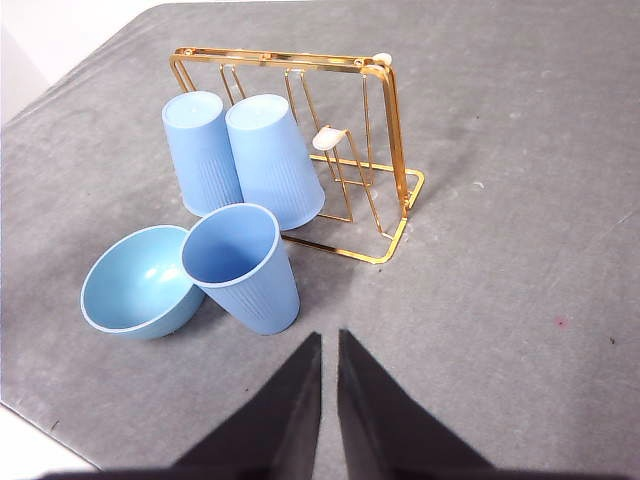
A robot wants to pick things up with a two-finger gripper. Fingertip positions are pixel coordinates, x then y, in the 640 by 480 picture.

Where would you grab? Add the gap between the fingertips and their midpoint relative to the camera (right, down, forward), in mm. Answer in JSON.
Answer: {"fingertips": [[266, 99], [286, 75]], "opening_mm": 36, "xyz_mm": [-47, -138, 412]}

